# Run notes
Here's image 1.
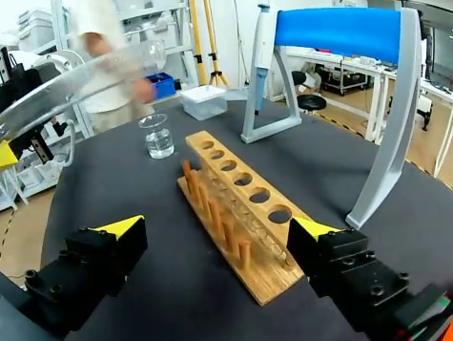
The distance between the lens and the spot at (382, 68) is 116.1 centimetres.
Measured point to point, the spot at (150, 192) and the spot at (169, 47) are 160.8 centimetres apart.
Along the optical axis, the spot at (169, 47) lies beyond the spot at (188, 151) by 102.1 centimetres.
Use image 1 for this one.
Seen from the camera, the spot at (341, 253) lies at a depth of 6.6 centimetres.
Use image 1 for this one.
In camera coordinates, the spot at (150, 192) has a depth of 34.1 centimetres.
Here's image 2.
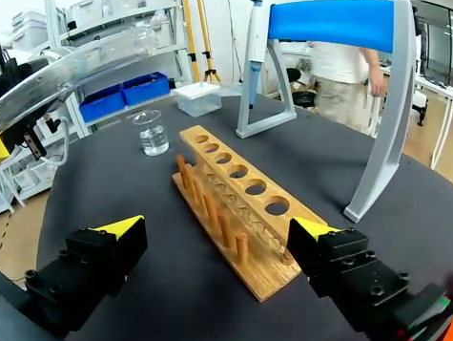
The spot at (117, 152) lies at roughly 45.5 centimetres from the camera.
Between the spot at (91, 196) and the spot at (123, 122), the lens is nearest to the spot at (91, 196).
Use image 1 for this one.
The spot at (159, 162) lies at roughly 41.6 centimetres from the camera.
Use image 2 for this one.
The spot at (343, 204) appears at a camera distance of 24.9 centimetres.
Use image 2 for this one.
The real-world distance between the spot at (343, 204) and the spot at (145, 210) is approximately 29.6 centimetres.
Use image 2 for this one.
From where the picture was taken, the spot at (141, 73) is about 193.5 centimetres away.
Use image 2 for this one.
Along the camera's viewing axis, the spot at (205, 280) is 20.0 centimetres out.
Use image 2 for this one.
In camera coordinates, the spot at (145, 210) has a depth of 29.4 centimetres.
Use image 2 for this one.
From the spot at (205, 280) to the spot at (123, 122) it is 60.2 centimetres.
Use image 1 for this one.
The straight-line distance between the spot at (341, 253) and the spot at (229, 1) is 278.6 centimetres.
